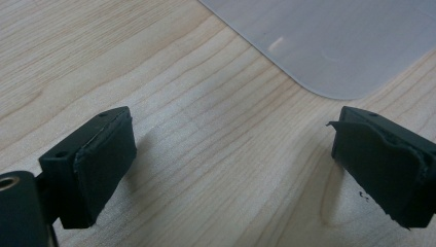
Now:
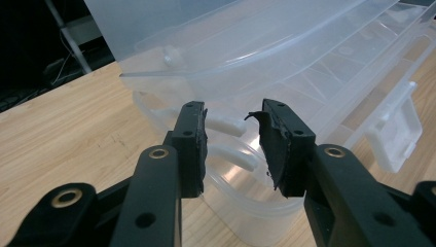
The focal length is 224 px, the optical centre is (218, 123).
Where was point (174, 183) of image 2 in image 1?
on the gripper
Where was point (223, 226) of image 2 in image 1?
[267, 66]
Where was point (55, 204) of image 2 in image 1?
on the gripper
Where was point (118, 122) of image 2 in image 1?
out of view
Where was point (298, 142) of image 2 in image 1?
on the gripper
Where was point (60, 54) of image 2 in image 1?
out of view
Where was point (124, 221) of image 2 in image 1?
on the gripper
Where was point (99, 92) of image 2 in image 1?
out of view
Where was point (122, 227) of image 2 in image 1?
on the gripper
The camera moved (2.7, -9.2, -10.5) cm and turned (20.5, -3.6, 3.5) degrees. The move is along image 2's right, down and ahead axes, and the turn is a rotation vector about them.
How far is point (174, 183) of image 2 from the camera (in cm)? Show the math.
Match in image 1: it moves with the camera, so can't triangulate
Estimated depth: about 6.2 cm
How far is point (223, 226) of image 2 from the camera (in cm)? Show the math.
Match in image 1: (267, 66)
Lens distortion: small
Without the rotation = (267, 66) rotated by (-20.5, 3.6, -3.5) degrees = (279, 144)
Parallax in y = 144 - 226 = -82 px
Pixels from centre = 144 - 123 = 21 px
Depth = (focal length * move down - pixels from centre * move ahead) / parallax = (224 * (-9.2) - 21 * (-10.5)) / (-82) = (-2060.8 - (-220.5)) / (-82) = -1840.3 / (-82) = 22.4 cm
